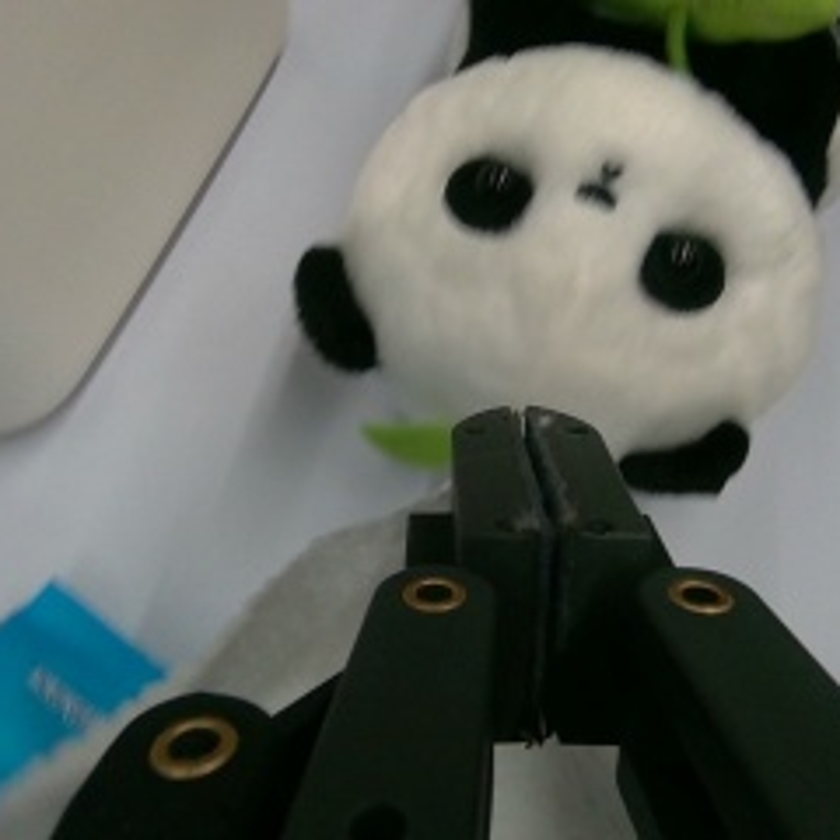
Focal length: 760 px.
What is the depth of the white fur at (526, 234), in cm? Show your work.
Physical span ≈ 12.3 cm
Opposite edges: (355, 201), (815, 292)
Span in the image = √((815 − 355)² + (292 − 201)²) = 469 px
Distance from the camera = focal length × physical span / span in the image = 760 × 12.3 / 469 = 19.9 cm
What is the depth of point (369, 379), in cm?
27.8
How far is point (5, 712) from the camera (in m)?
0.164
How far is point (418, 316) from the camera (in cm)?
19.8
